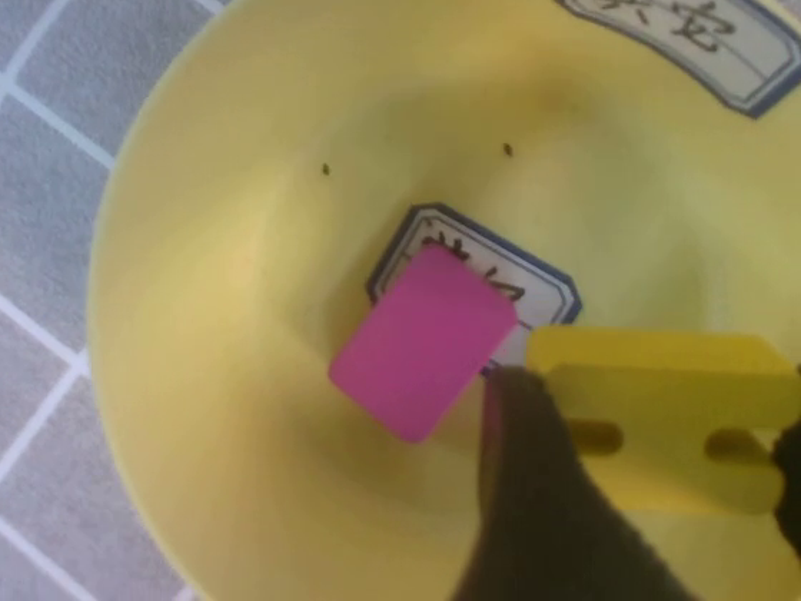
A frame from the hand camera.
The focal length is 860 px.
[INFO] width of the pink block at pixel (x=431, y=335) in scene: 2.2cm
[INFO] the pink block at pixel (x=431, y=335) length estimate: 3.2cm
